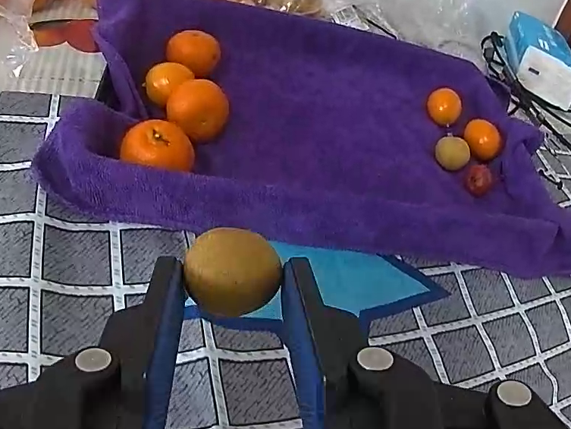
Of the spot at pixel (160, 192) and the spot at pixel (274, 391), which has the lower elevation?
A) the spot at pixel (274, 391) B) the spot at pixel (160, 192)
A) the spot at pixel (274, 391)
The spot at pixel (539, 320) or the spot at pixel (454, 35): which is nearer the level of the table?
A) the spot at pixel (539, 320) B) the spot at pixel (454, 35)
A) the spot at pixel (539, 320)
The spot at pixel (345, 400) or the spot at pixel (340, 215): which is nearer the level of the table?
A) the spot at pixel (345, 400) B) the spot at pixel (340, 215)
B) the spot at pixel (340, 215)
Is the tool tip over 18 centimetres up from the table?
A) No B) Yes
A) No
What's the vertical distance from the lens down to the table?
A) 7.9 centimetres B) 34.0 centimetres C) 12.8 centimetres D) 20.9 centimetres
D) 20.9 centimetres
